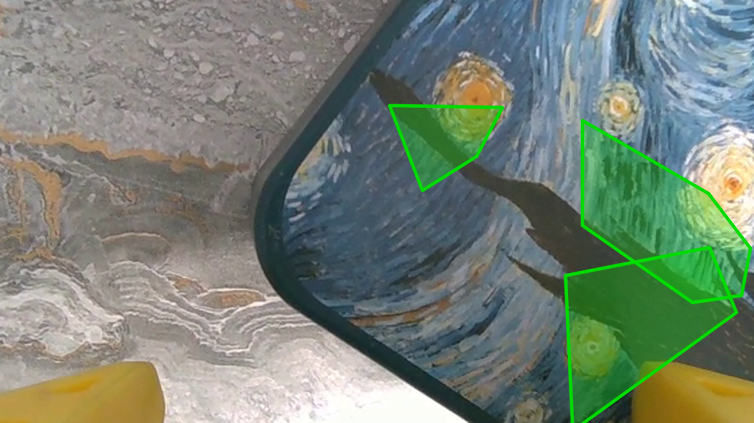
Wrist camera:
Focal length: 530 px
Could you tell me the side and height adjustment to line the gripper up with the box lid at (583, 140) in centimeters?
3.1 centimetres to the right, then 4.2 centimetres up
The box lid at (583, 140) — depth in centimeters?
around 8.6 centimetres
